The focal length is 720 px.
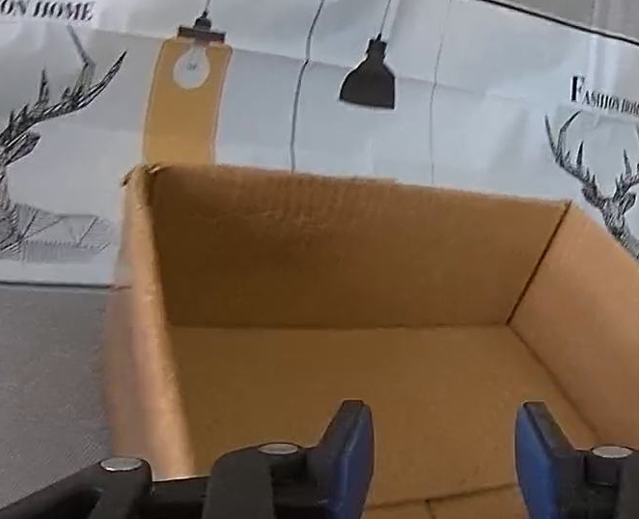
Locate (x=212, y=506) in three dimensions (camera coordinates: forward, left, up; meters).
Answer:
(0.085, 0.014, -0.030)

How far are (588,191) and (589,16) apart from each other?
186 millimetres

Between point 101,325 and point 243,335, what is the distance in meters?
0.09

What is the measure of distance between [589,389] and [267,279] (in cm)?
20.3

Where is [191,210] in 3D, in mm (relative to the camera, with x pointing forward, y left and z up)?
(352, 64, 24)

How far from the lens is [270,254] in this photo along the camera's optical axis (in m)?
0.38

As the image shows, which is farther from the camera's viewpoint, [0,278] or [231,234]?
[0,278]

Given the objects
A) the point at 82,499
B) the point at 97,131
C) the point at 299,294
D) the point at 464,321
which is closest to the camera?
the point at 82,499

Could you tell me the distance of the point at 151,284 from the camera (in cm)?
25.7

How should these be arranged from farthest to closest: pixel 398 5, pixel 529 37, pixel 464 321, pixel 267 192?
pixel 529 37, pixel 398 5, pixel 464 321, pixel 267 192

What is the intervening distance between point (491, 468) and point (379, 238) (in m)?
0.14

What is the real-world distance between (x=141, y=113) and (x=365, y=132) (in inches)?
7.71

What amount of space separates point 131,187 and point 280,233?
0.09m

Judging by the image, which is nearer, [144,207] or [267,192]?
[144,207]

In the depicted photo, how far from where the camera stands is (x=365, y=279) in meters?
0.41

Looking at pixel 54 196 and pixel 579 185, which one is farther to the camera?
pixel 579 185

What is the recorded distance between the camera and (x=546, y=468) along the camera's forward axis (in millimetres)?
105

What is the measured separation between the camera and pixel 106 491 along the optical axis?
0.292 feet

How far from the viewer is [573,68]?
0.69 m

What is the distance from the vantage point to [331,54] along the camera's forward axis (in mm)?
586

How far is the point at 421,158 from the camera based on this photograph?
635 millimetres

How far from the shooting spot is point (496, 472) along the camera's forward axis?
0.36 meters

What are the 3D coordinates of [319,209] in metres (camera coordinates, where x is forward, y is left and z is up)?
(0.375, 0.000, 0.026)
